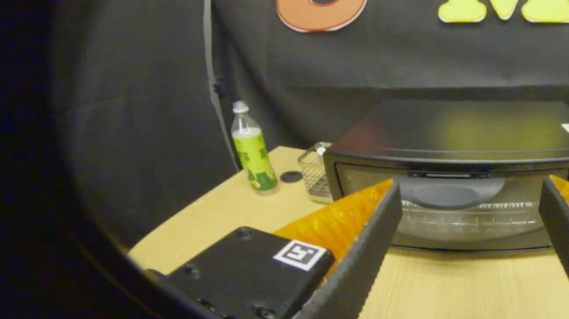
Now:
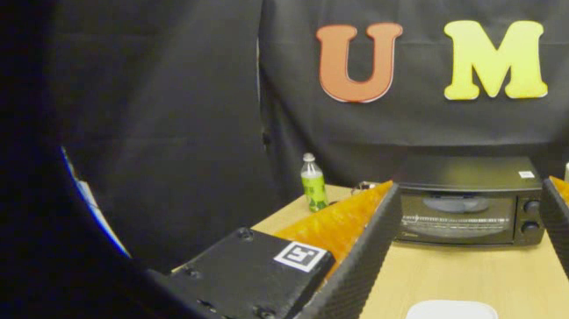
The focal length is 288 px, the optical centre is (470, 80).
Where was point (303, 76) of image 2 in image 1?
[258, 6]
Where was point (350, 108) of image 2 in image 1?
[312, 40]
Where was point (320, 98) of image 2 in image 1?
[276, 30]
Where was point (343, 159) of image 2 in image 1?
[303, 110]
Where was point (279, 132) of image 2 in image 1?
[233, 82]
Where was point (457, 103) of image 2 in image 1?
[456, 28]
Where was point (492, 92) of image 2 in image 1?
[504, 13]
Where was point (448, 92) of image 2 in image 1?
[443, 12]
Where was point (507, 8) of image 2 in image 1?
out of view
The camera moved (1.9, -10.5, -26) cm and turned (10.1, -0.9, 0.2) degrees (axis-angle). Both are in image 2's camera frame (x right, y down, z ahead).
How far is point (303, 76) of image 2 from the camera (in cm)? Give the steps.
Match in image 1: (258, 6)
Lens distortion: too large to triangulate
Depth ≈ 92.5 cm
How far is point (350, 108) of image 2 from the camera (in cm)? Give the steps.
Match in image 1: (312, 40)
Lens distortion: too large to triangulate
Depth ≈ 92.3 cm
